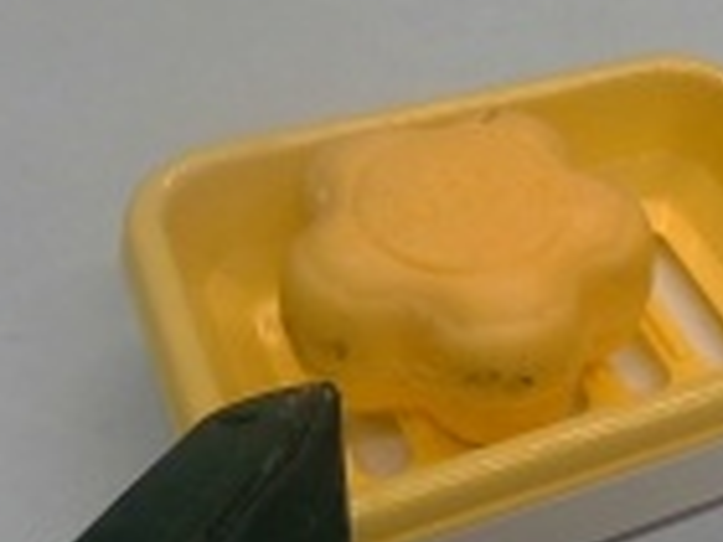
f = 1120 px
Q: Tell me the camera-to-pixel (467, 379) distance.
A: From the lens, pixel (467, 379) is about 177mm away.
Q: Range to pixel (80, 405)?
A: Pixel (80, 405) appears at a camera distance of 227mm.
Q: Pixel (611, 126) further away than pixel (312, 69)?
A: no
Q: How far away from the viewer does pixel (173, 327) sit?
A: From the lens, pixel (173, 327) is about 190mm away.
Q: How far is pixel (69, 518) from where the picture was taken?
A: The distance from the camera to pixel (69, 518) is 208mm.
